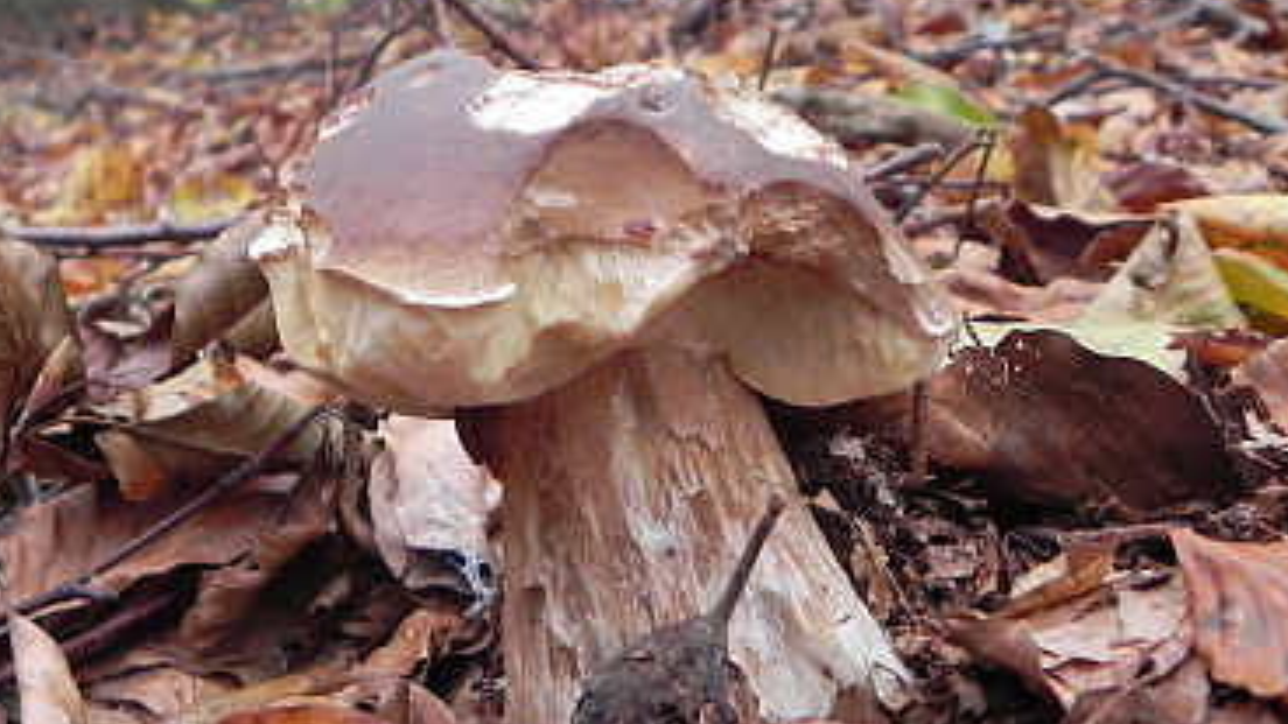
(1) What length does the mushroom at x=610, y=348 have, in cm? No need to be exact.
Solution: approx. 12 centimetres
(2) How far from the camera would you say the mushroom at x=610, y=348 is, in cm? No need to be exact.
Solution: approx. 29 centimetres
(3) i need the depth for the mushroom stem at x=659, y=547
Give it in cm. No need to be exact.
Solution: approx. 33 centimetres
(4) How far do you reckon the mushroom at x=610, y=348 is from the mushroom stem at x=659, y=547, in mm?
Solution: approx. 45 millimetres
